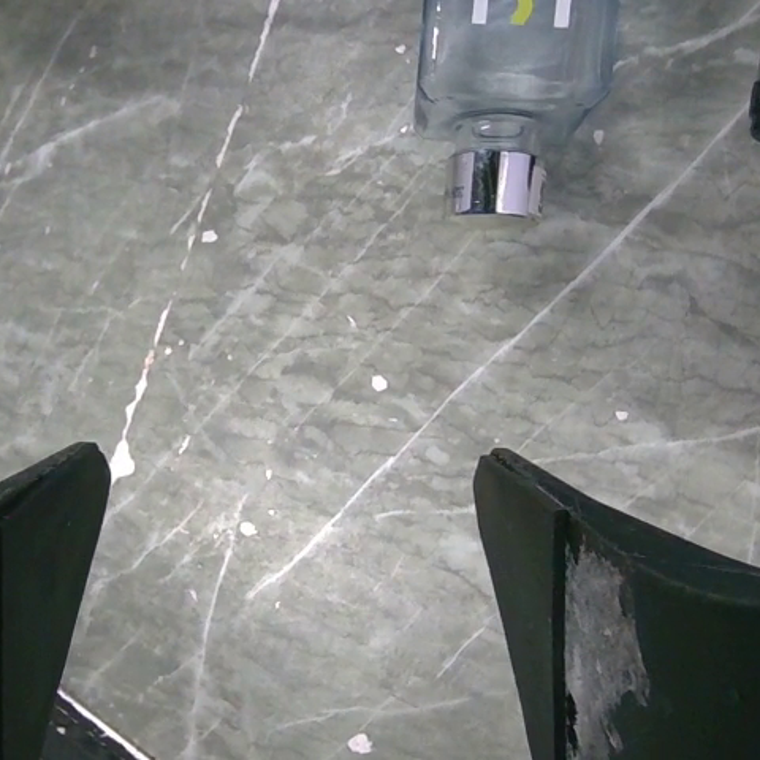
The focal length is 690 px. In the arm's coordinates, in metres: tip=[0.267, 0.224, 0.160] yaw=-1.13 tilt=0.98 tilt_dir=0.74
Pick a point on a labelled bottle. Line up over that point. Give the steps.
Labelled bottle: at (515, 54)
Going straight down, the gripper lands at: (450, 435)
Offset right in the image ≈ 0.039 m
Offset up in the image ≈ 0.120 m
Image right, in the arm's axes = (cos(yaw), sin(yaw)) = (cos(-1.13), sin(-1.13)) = (0.427, -0.904)
Image up, in the arm's axes = (-sin(yaw), cos(yaw)) = (0.904, 0.427)
Move = offset right × image right + offset up × image up = 0.039 × (0.427, -0.904) + 0.120 × (0.904, 0.427) = (0.125, 0.016) m
Target = tip + move = (0.267, 0.224) + (0.125, 0.016) = (0.392, 0.240) m
Length of the move = √(0.125² + 0.016²) = 0.126 m
Lined up before the move (within 0.02 m)? 0.126 ≥ 0.02, so no
